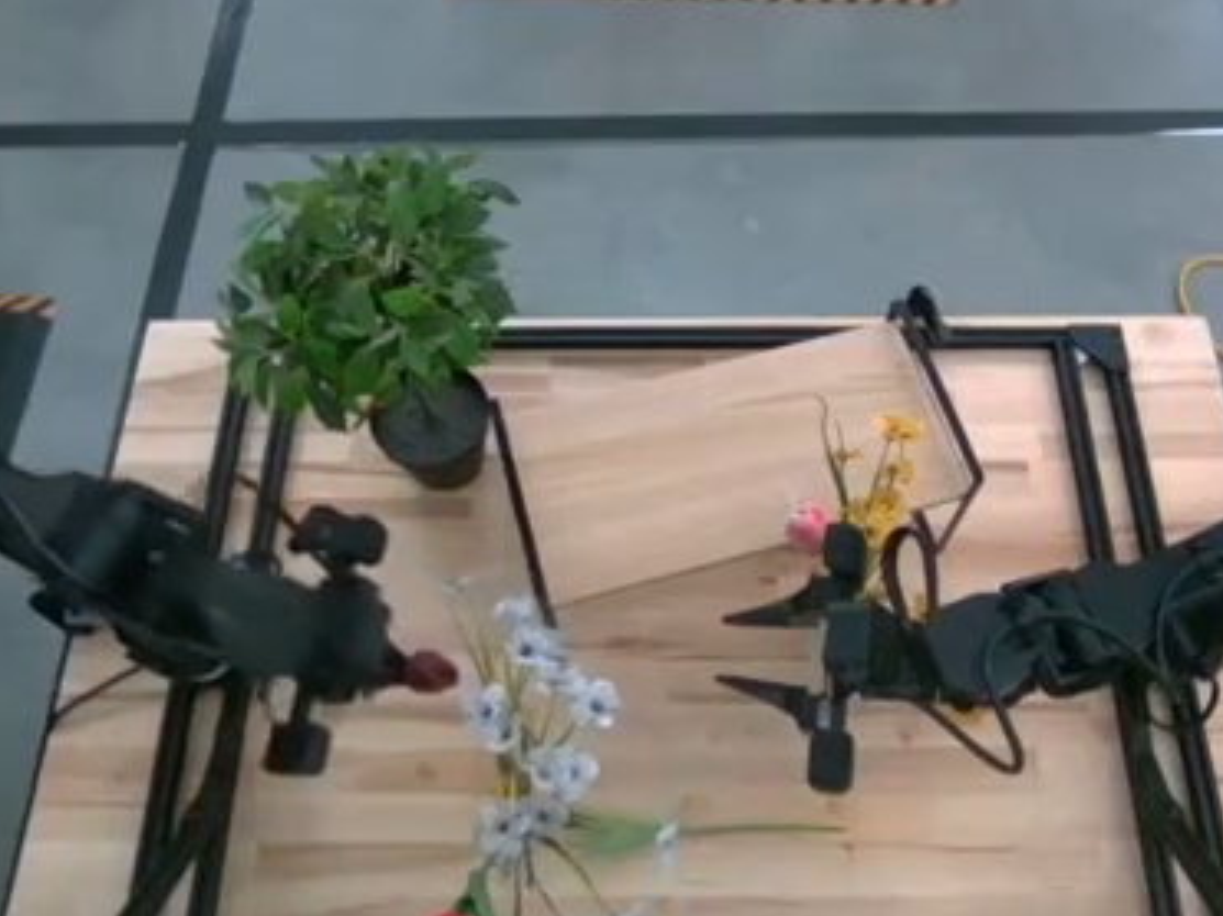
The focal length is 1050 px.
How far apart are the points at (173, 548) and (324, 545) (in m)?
0.147
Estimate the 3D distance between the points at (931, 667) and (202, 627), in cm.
46.1
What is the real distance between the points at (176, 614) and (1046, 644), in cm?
54.4
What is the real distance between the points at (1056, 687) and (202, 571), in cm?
52.4
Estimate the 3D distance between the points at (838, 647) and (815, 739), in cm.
7.3
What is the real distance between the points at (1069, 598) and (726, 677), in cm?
24.2
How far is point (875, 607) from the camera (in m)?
0.689
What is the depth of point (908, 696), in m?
0.725
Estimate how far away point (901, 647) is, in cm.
71.9
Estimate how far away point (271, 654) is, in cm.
61.3
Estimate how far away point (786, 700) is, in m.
0.737
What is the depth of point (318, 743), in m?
0.693
